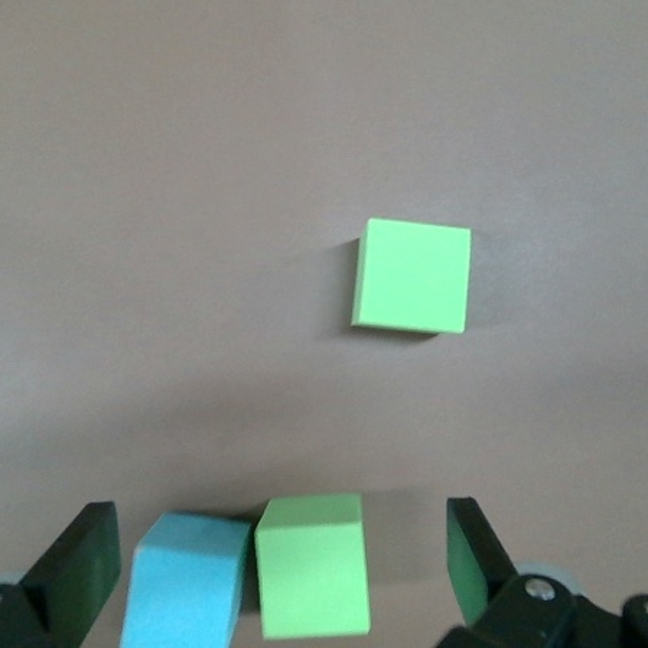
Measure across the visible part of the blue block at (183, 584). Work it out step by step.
True size ≈ 6.2 cm
Edge pixels: (132, 577), (240, 593)
Size in pixels = √((240 − 132)² + (593 − 577)²) = 109 px
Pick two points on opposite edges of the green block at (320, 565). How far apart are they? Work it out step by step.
True size ≈ 6.0 cm
Edge pixels: (259, 571), (365, 562)
Size in pixels = √((365 − 259)² + (571 − 562)²) = 106 px
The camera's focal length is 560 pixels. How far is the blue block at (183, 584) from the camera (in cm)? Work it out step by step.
Distance from the camera = focal length × true size / size in pixels = 560 × 6.2 / 109 = 31.9 cm
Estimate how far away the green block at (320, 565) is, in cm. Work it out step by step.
Distance from the camera = focal length × true size / size in pixels = 560 × 6.0 / 106 = 31.7 cm
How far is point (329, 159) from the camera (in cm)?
38.2
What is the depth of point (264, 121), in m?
0.384
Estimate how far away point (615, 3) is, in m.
0.383
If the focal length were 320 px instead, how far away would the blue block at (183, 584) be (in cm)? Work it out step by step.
Distance from the camera = focal length × true size / size in pixels = 320 × 6.2 / 109 = 18.2 cm
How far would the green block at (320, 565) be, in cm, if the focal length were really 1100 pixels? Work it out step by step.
Distance from the camera = focal length × true size / size in pixels = 1100 × 6.0 / 106 = 62.3 cm
